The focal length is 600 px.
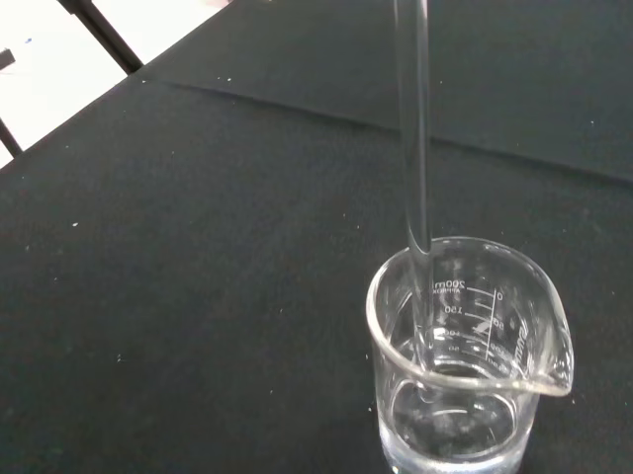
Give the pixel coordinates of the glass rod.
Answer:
(415,147)

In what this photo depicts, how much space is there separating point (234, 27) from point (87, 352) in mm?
388

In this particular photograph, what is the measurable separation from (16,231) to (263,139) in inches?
7.29

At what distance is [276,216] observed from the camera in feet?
1.312

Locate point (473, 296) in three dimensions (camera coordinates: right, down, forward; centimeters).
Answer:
(6.4, 2.4, 25.1)

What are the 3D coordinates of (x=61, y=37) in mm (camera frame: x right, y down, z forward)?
(-957, -750, 2268)

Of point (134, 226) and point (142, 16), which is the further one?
point (142, 16)

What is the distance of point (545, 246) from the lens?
35.8 cm

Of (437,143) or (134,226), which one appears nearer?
(134,226)

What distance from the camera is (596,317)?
32.0 cm

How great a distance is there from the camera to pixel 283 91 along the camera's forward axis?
511 millimetres

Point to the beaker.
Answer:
(466, 364)

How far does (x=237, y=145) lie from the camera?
462 mm

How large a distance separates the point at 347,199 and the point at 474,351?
163mm

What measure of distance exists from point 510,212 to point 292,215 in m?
0.139

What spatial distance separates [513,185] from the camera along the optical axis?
39.9 cm

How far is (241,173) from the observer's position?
43.7 centimetres

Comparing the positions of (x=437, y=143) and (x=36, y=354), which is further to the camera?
(x=437, y=143)

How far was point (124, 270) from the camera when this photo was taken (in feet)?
1.245
